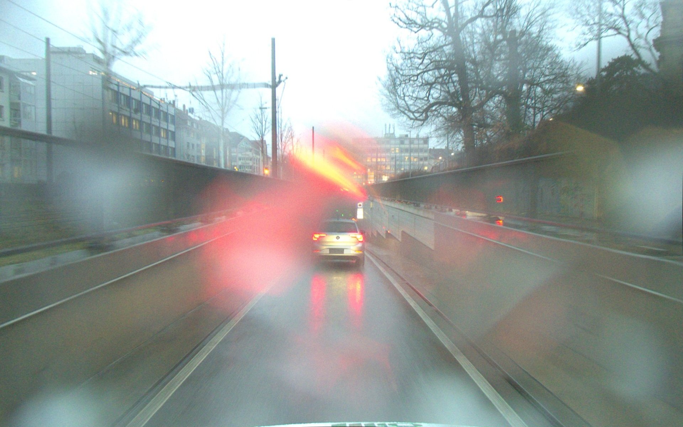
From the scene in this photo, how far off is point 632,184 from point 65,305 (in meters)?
5.24

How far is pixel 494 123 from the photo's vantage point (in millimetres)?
46565

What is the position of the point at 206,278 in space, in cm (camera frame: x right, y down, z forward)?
(-233, 108, 953)

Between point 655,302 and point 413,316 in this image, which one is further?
point 413,316

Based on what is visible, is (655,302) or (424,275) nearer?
(655,302)

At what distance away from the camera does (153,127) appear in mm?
34812

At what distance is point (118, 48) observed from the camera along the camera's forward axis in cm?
980

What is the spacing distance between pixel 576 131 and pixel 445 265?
11673mm

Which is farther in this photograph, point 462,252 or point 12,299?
point 462,252

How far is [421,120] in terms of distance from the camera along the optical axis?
190 ft

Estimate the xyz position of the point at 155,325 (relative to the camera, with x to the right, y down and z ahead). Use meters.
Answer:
(-2.21, 1.27, 6.64)

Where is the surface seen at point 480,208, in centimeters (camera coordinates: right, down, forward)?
(271, -3, 1164)

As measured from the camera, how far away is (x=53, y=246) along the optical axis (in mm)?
4786

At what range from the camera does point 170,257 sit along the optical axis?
7.38m

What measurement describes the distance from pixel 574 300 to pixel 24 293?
5.52m

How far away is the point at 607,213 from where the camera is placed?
20.5 feet

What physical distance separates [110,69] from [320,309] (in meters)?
9.43

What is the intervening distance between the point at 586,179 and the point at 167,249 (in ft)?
17.0

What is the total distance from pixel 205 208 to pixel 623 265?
7.32m

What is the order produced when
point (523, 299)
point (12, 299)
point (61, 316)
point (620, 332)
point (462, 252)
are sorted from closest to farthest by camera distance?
1. point (12, 299)
2. point (61, 316)
3. point (620, 332)
4. point (523, 299)
5. point (462, 252)

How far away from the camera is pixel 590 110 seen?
22.3 metres

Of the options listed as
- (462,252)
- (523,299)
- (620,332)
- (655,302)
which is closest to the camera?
(655,302)

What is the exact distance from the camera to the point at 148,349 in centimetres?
632
